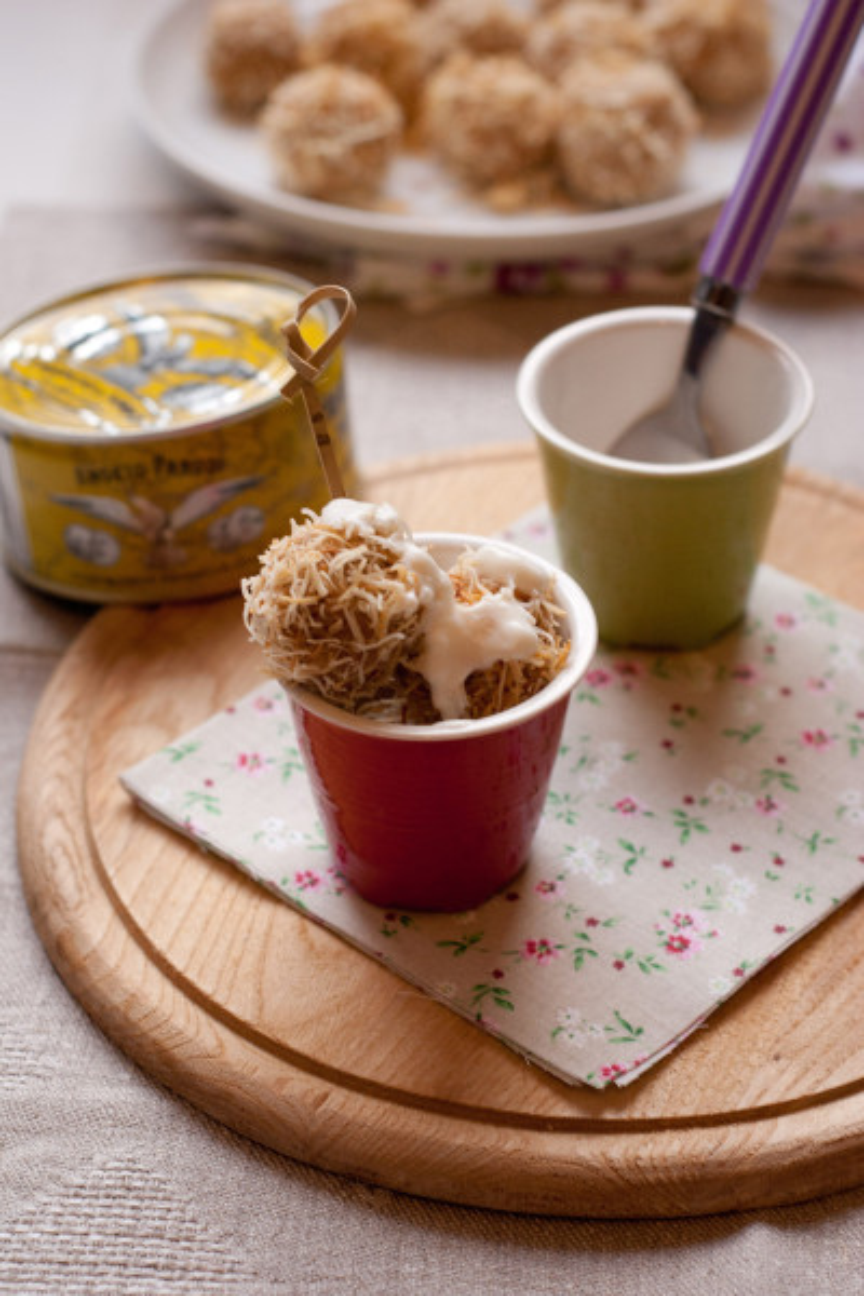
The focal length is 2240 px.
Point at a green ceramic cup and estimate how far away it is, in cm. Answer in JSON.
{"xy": [659, 510], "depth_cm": 51.1}
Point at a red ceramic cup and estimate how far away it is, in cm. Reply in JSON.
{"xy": [441, 780], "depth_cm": 44.4}
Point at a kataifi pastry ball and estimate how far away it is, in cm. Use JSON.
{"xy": [623, 130], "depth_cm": 69.1}
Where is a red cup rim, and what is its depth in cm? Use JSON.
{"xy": [513, 713], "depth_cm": 43.3}
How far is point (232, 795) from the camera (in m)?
0.498
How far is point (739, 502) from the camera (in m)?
0.512
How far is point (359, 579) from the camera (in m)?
0.423
